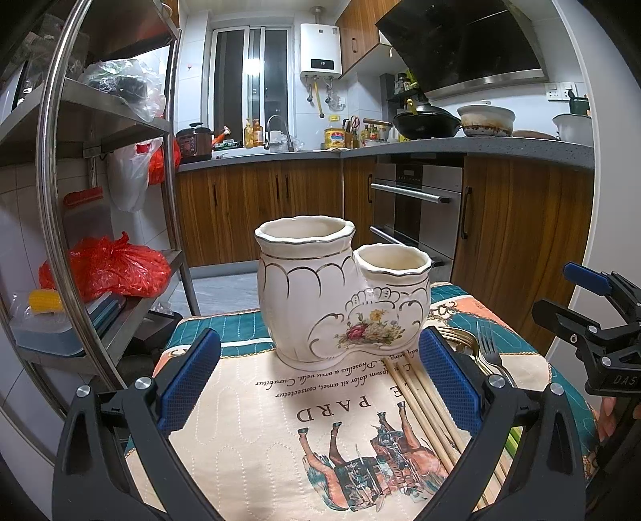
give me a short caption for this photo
a robot gripper reaches toward a cream ceramic utensil holder on a table in a home kitchen.
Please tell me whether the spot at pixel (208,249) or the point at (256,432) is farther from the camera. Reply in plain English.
Farther: the spot at pixel (208,249)
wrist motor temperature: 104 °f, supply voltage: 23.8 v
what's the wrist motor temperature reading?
the wrist motor temperature is 104 °f.
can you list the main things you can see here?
there's a cream ceramic holder with flowers on it, chopsticks, forks, a patterned tablecloth, a metal shelf with plastic bags, wooden cabinets, an oven, a wok, a range hood and a white wall heater.
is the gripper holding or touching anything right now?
no, its jaws are open and it doesn't look like it's holding anything.
